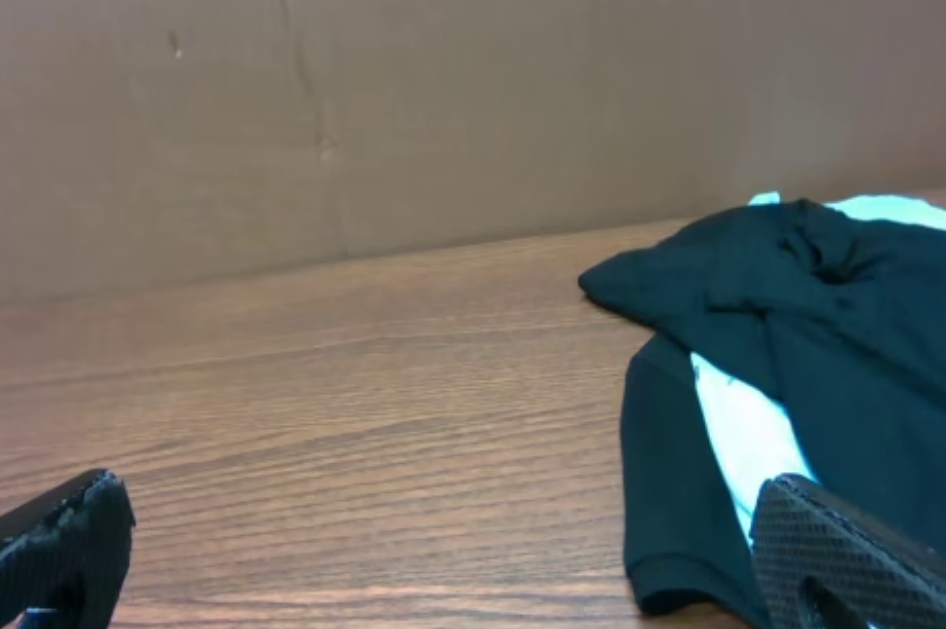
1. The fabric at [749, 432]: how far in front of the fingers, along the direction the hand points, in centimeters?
The fabric at [749, 432] is 20.5 centimeters ahead.
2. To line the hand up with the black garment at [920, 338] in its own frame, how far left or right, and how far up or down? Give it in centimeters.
Move the gripper 25.8 centimeters to the right and 11.4 centimeters down.
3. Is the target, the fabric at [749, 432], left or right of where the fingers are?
Confirmed: right.
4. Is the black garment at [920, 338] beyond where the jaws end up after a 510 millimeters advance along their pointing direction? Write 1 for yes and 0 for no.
0
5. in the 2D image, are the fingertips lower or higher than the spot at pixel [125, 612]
In the 2D image, the fingertips appear higher than the spot at pixel [125, 612].
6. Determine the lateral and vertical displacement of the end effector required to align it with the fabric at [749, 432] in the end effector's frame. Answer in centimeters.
To line the gripper up with the fabric at [749, 432] in its own frame, it should move 15.8 centimeters to the right and 15.0 centimeters down.
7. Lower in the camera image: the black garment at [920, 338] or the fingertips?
The fingertips are lower in the camera image.
